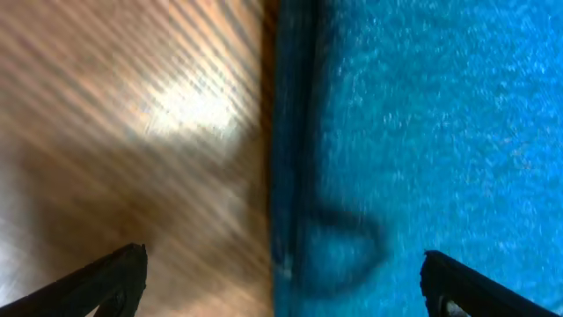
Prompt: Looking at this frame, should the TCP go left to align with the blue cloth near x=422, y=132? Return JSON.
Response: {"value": false}

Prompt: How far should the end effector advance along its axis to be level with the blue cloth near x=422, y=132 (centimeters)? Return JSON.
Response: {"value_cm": 2.1}

